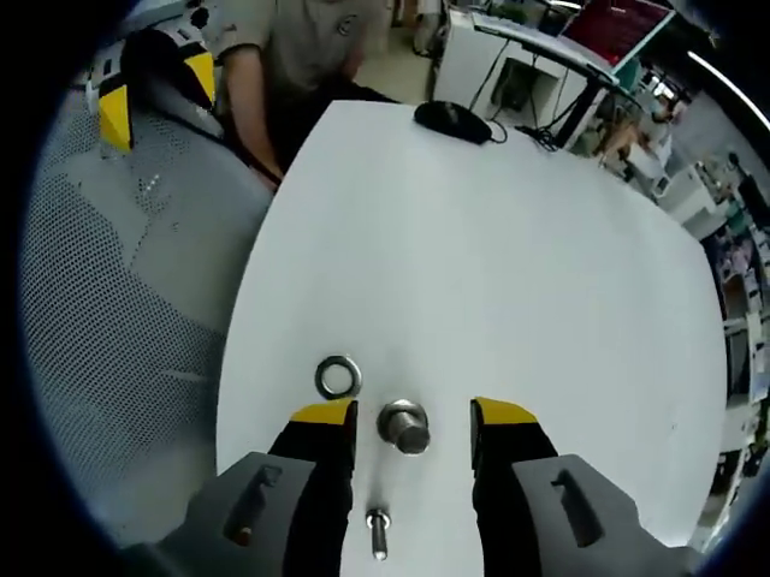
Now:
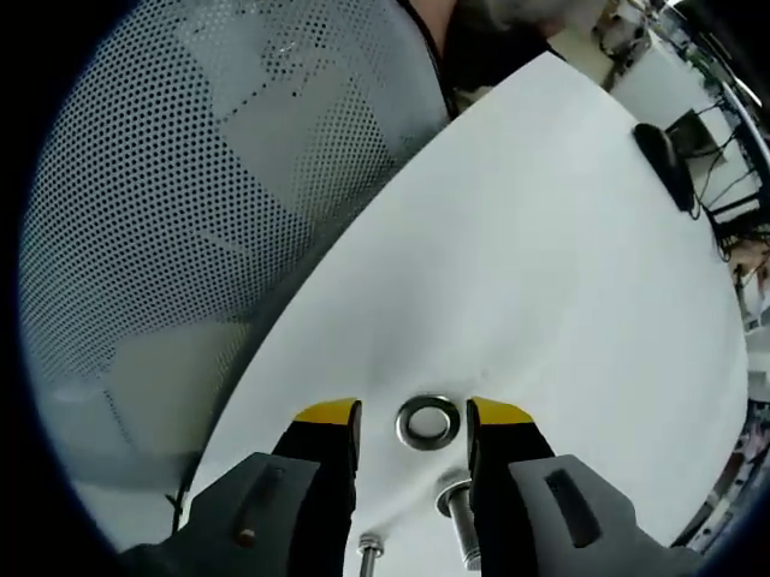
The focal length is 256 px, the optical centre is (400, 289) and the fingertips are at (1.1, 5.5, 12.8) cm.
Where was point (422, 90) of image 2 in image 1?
[246, 186]
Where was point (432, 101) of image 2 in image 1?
[256, 192]
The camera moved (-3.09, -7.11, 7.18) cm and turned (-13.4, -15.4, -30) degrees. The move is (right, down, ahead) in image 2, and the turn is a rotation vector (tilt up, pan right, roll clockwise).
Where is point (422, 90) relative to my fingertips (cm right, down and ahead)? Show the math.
Same point in image 1: (246, 186)
Lens distortion: too large to triangulate
Estimated depth ~ 13.9 cm
Right of the camera ~ 1.6 cm
Down from the camera ~ -14.0 cm
From the fingertips = (right, down, depth) - fingertips = (1.6, -14.0, 13.9) - (1.1, 5.5, 12.8) = (0.5, -19.5, 1.1) cm
If I closed now, would that point be between the fingertips? no
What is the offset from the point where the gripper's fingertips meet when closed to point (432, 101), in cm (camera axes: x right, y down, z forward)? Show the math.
Same point in image 1: (256, 192)
Lens distortion: too large to triangulate
Estimated depth ~ 15.0 cm
Right of the camera ~ 2.4 cm
Down from the camera ~ -13.9 cm
From the fingertips = (right, down, depth) - fingertips = (2.4, -13.9, 15.0) - (1.1, 5.5, 12.8) = (1.3, -19.4, 2.2) cm
If I closed now, would that point be between the fingertips? no
